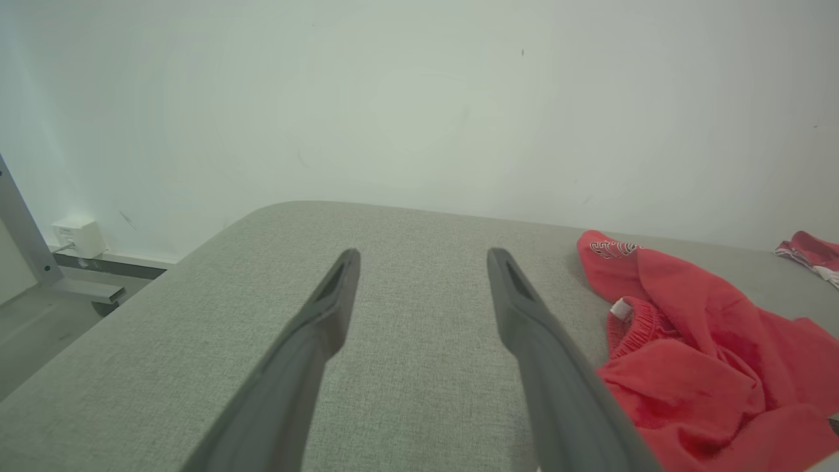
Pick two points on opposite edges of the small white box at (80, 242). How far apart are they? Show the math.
Actual span: about 10.2 cm
Opposite edges: (73, 219), (86, 258)
Apparent span = sqrt((86 - 73)^2 + (258 - 219)^2) = 41 px
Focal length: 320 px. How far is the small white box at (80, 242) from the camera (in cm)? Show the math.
Distance from the camera = focal length * actual span / apparent span = 320 * 10.2 / 41 = 79.6 cm
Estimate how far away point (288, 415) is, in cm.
6.2
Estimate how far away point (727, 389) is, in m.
0.17
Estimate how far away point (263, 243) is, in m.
0.39
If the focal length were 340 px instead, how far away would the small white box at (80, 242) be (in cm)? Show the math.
Distance from the camera = focal length * actual span / apparent span = 340 * 10.2 / 41 = 84.6 cm
